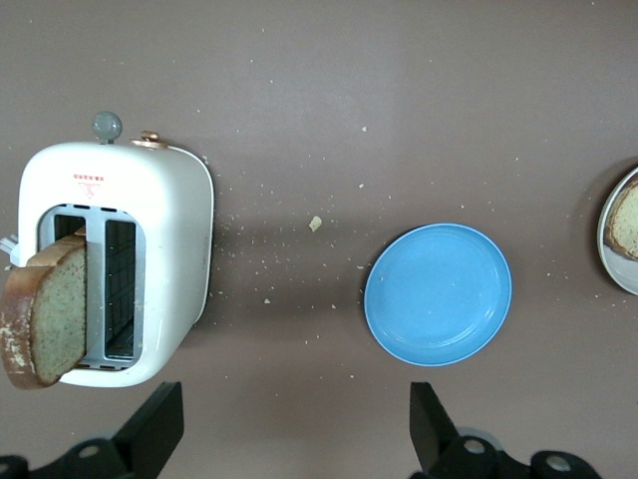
depth of the spot at (167, 81) = 45 centimetres
the spot at (389, 158) camera distance = 49 centimetres
larger camera distance the spot at (69, 306) or the spot at (403, 382) = the spot at (403, 382)
line length the spot at (403, 382) to the spot at (539, 433) = 24 centimetres
distance from the spot at (167, 81) to the spot at (69, 306) = 28 centimetres
